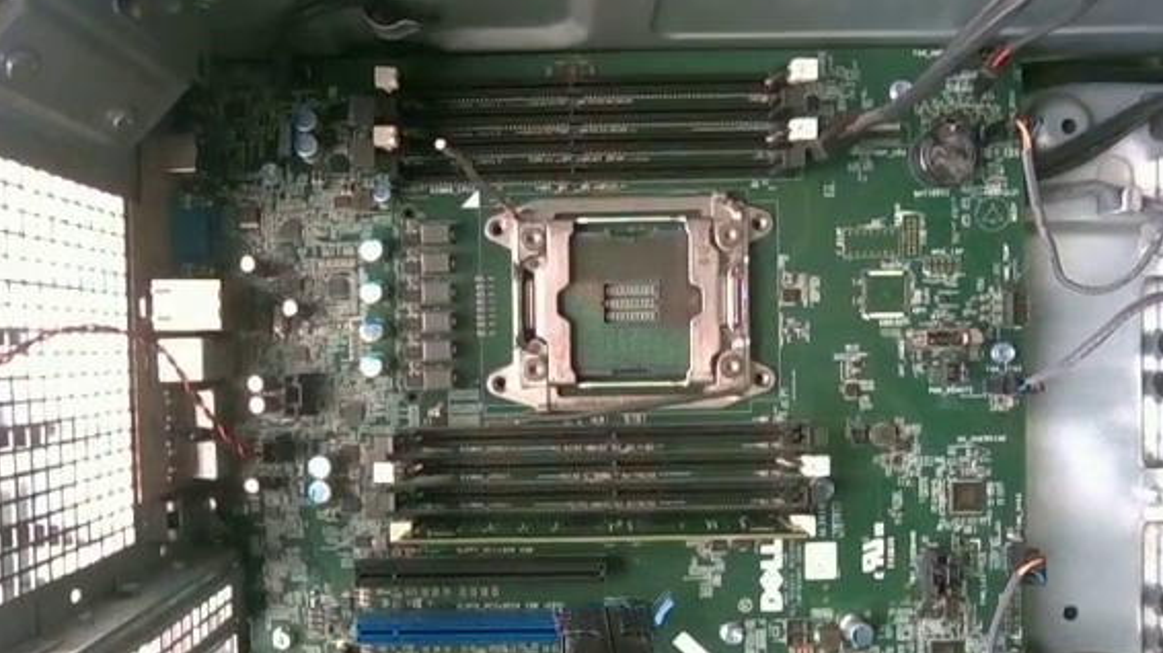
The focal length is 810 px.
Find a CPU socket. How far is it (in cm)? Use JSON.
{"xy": [629, 284], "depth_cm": 29.2}
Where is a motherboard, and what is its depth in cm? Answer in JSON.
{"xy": [588, 335], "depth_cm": 29.2}
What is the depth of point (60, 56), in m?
0.194
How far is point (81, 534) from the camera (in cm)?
23.2
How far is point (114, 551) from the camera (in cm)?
24.9
